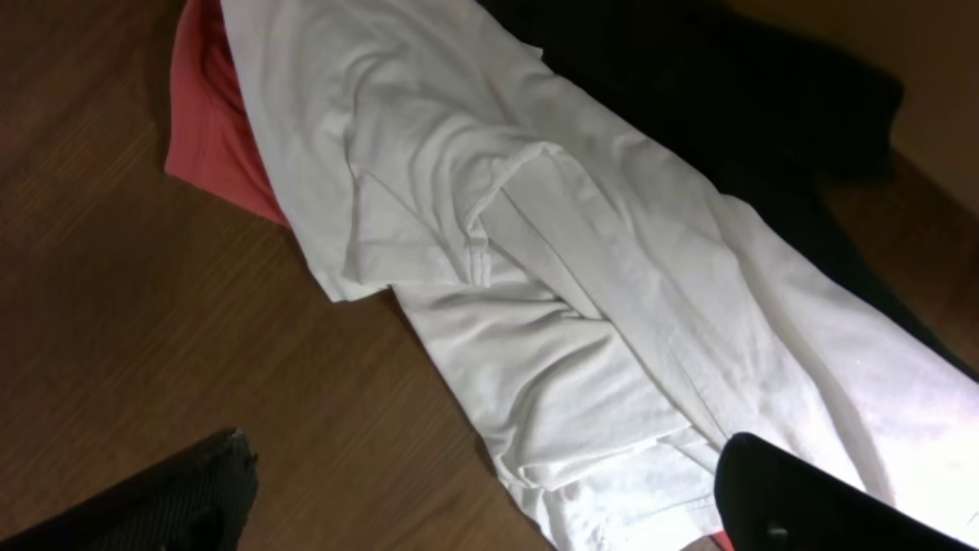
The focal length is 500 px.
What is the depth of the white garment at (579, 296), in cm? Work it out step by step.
Real span ~ 19.9 cm
Edges: (477, 428), (684, 164)
Span in pixels = sqrt((684 - 477)**2 + (428 - 164)**2) = 335 px
Depth = focal length * real span / span in pixels = 500 * 19.9 / 335 = 29.7 cm
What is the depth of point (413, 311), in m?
0.287
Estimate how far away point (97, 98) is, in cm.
29.6
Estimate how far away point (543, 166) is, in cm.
27.6
